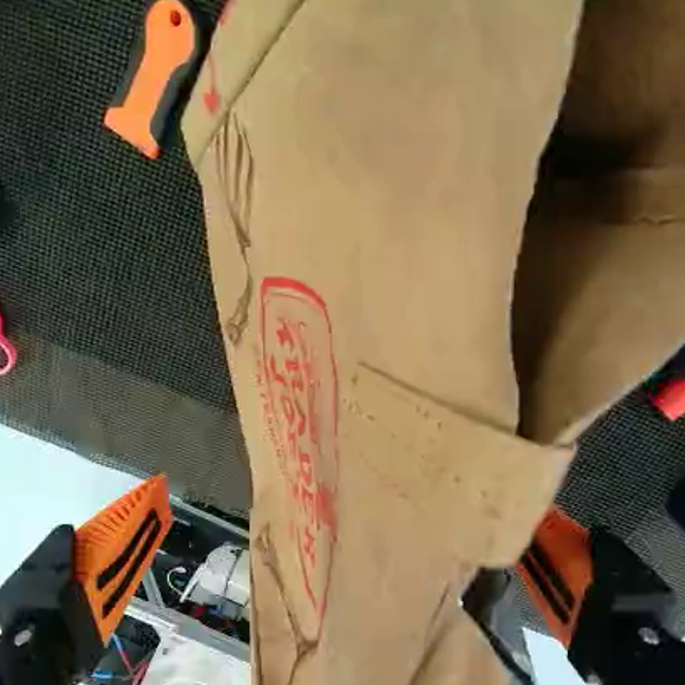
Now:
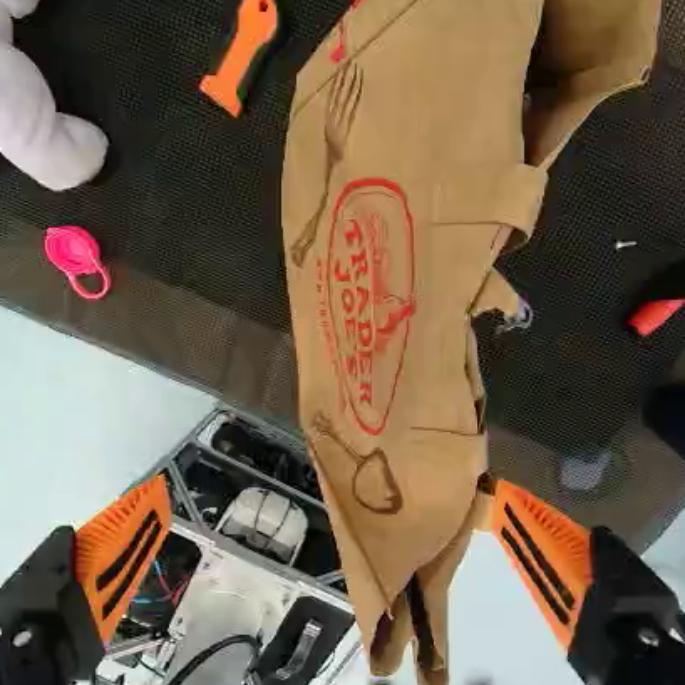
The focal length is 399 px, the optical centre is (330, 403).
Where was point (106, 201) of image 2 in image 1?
[3, 260]
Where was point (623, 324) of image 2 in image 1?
[649, 400]
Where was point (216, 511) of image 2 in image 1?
[184, 574]
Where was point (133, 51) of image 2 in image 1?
[19, 77]
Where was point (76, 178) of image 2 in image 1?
out of view
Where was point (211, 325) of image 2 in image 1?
[143, 403]
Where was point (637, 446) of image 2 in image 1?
[659, 538]
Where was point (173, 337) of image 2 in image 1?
[98, 417]
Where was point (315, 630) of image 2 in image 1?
out of view
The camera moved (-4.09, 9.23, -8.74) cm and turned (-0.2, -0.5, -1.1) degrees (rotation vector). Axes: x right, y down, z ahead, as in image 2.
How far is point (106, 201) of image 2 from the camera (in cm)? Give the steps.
Same point in image 1: (3, 260)
Lens distortion: small
Corrected for the turn = (3, 260) rotated by (0.2, 0.5, 1.1) degrees = (11, 253)
Disparity in x = 11 - 106 = -95 px
Pixels from centre = 11 - 330 = -319 px
Depth = (focal length × move right - pixels from centre × move ahead) / disparity = (399 × (-4.09) - (-319) × (-8.74)) / (-95) = (-1631.91 - 2788.06) / (-95) = -4419.97 / (-95) = 46.5 cm
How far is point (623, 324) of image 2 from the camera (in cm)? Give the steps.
Same point in image 1: (649, 400)
Lens distortion: small
Corrected for the turn = (649, 400) rotated by (0.2, 0.5, 1.1) degrees = (655, 405)
Disparity in y = 405 - 324 = 81 px
Pixels from centre = 405 - 403 = 2 px
Depth = (focal length × move down - pixels from centre × move ahead) / disparity = (399 × 9.23 - 2 × (-8.74)) / 81 = (3682.77 - (-17.48)) / 81 = 3700.25 / 81 = 45.7 cm
